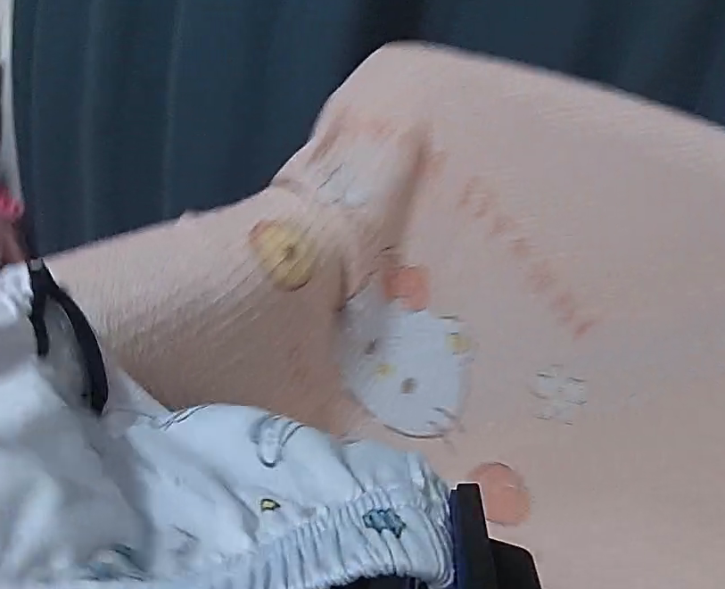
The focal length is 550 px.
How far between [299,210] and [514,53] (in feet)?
0.953

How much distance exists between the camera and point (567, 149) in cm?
42.4

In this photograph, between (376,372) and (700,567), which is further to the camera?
(376,372)

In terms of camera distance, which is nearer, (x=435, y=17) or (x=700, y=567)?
(x=700, y=567)

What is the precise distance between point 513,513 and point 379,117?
1.323 feet

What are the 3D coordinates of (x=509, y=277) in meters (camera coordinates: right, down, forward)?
(0.130, -0.017, 0.477)

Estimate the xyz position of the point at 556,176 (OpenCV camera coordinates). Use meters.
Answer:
(0.159, -0.103, 0.434)

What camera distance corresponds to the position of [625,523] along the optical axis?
0.436m

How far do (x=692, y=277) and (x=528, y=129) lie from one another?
18.3 centimetres

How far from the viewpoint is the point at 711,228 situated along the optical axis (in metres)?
0.363

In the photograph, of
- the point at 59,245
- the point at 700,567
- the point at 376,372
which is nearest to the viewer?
the point at 700,567

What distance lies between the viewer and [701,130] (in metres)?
0.356

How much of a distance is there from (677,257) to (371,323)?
297mm

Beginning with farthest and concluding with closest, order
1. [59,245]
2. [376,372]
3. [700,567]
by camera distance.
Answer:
[59,245] > [376,372] > [700,567]

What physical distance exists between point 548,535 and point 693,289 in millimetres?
270

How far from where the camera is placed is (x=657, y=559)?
412 mm

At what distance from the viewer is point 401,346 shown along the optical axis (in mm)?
549

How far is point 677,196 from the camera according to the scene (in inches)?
14.80

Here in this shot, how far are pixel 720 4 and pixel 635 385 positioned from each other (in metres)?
0.389

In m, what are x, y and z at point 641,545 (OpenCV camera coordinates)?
(0.258, 0.230, 0.424)

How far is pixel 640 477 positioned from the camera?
427 millimetres

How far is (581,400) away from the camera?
45.4cm
